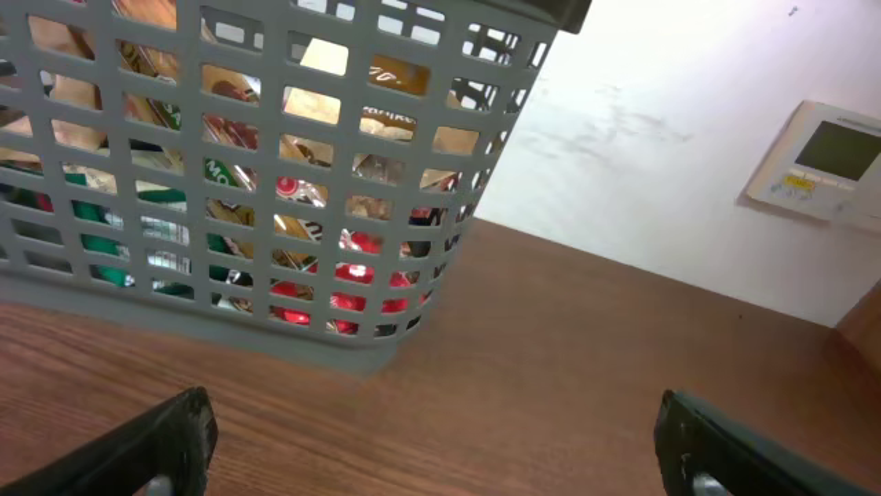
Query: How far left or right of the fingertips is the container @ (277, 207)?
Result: 0.09m to the left
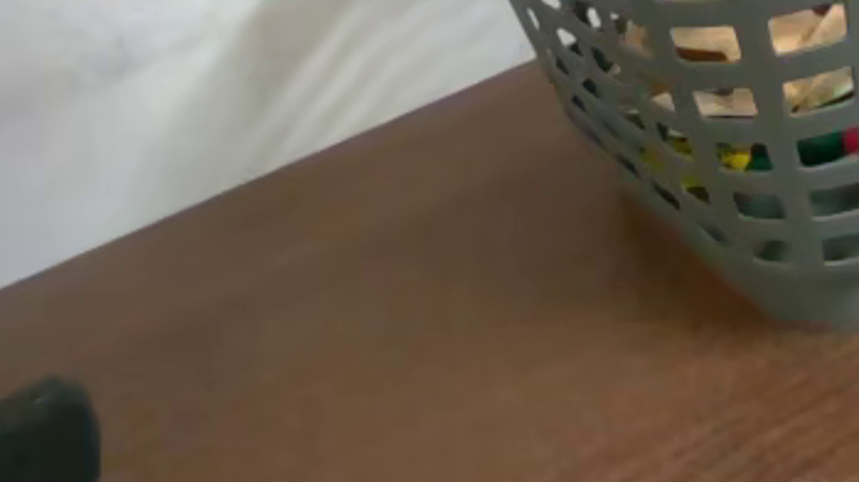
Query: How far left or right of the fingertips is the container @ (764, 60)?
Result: 0.07m to the right
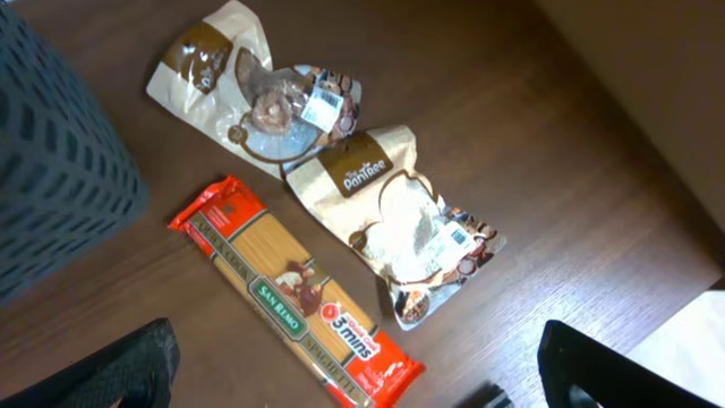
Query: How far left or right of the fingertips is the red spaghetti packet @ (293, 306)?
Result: 0.07m to the left
